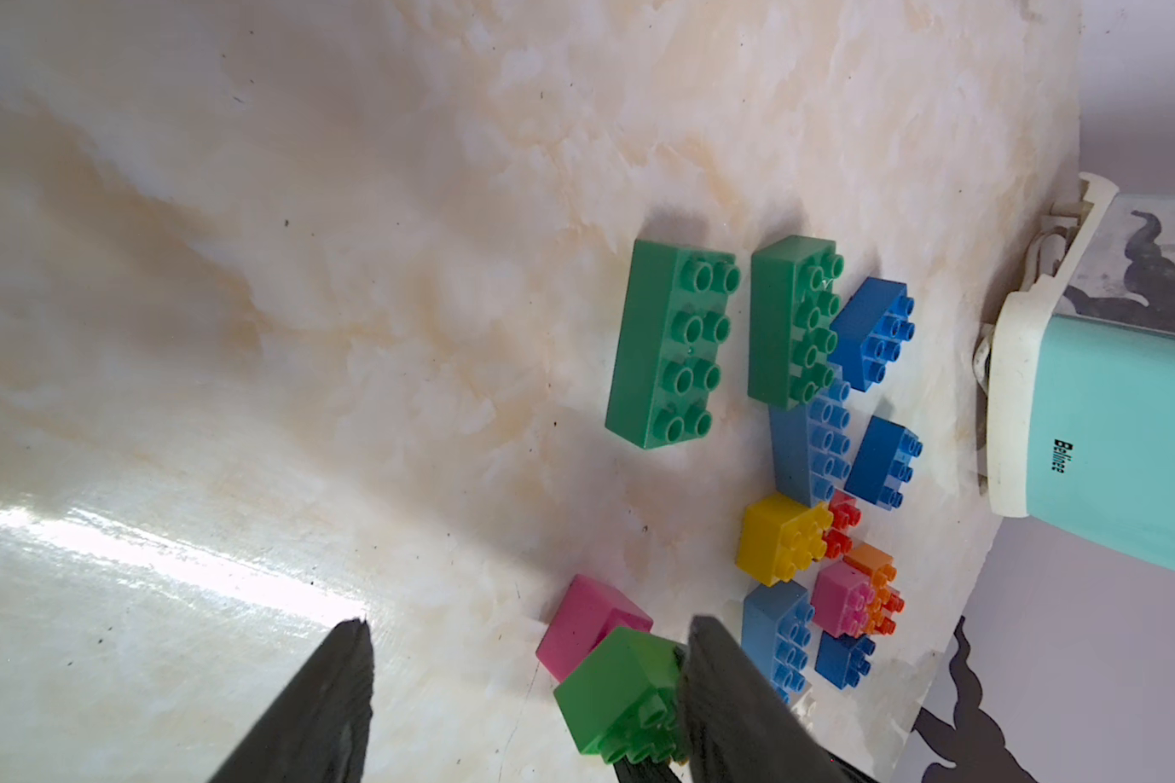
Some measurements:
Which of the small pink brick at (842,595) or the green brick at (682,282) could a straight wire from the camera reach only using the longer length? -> the small pink brick
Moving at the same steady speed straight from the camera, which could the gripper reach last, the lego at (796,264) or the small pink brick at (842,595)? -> the small pink brick
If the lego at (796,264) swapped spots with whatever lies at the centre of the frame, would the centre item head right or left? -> right
